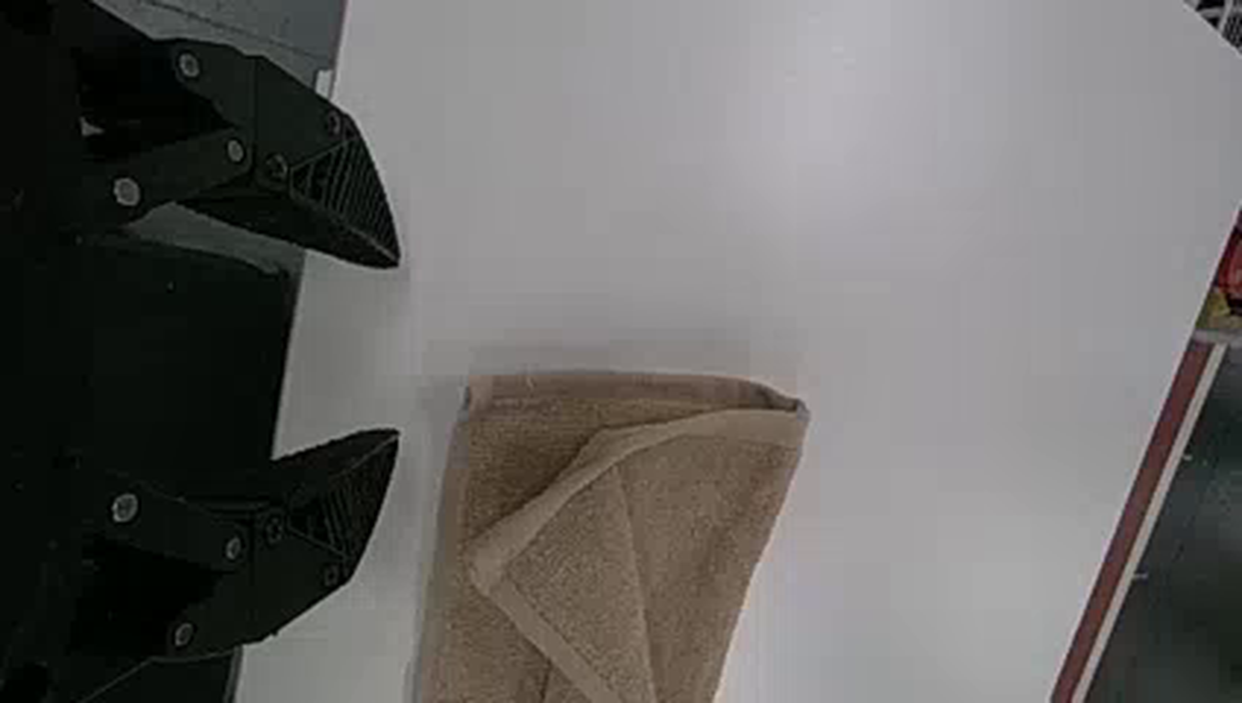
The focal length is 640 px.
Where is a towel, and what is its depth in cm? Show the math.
Pixel: (619, 475)
Endpoints: (440, 538), (765, 538)
Apparent size = 765 − 440 = 325 px
Real size ≈ 13.9 cm
Distance from the camera = focal length × real size / apparent size = 640 × 13.9 / 325 = 27.4 cm
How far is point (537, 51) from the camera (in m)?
0.214
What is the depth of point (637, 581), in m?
0.265
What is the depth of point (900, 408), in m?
0.345
